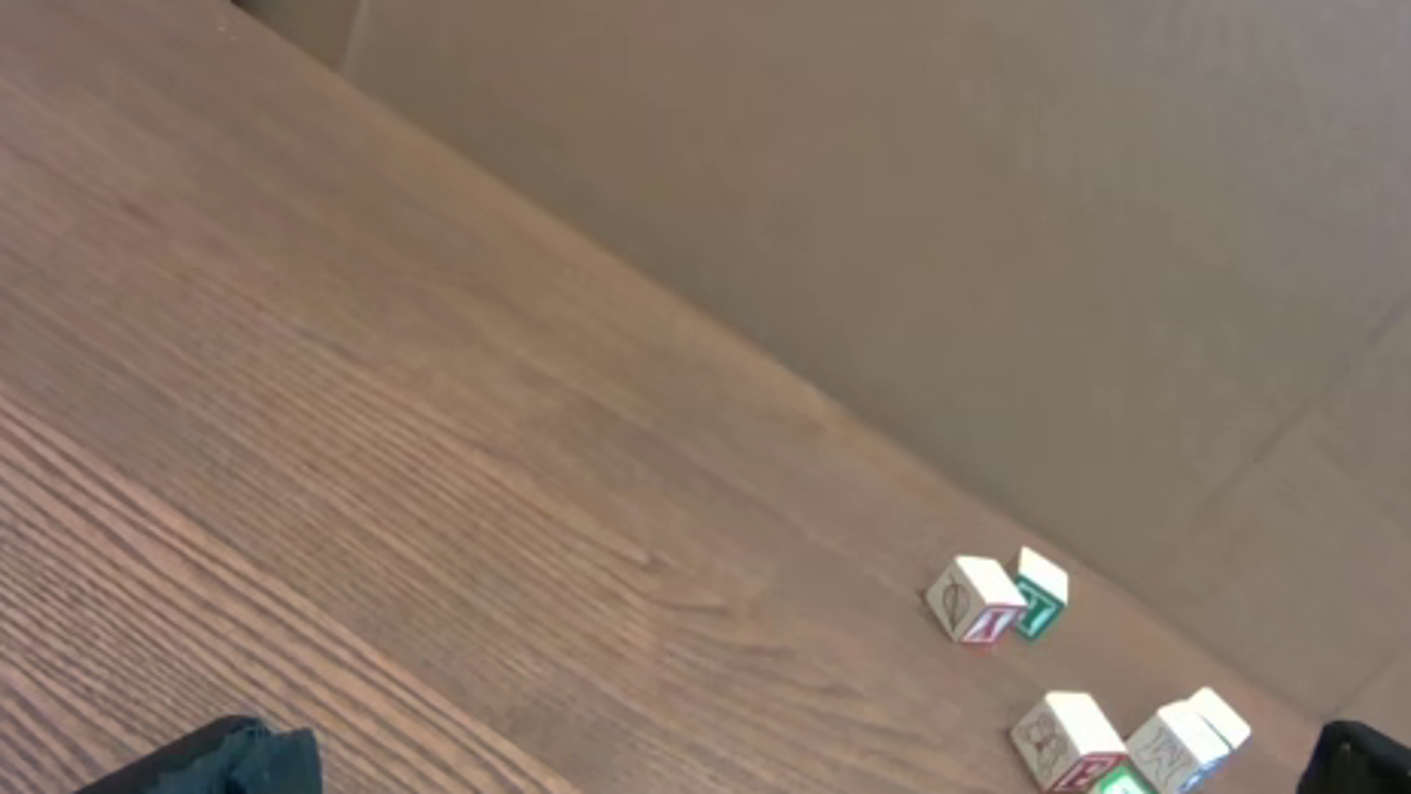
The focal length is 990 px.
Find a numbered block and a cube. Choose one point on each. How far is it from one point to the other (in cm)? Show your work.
Numbered block: pixel (971, 597), depth ~ 47.1 cm
Cube: pixel (1065, 740), depth ~ 41.2 cm
Gap across the image ~ 5.7 cm
Depth gap = 47.1 - 41.2 = 5.9 cm
Total distance = sqrt(gap across the image**2 + depth gap**2) = sqrt(5.7**2 + 5.9**2) = 8.2 cm
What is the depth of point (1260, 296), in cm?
55.6
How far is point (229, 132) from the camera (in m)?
0.517
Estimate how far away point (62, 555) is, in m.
0.274
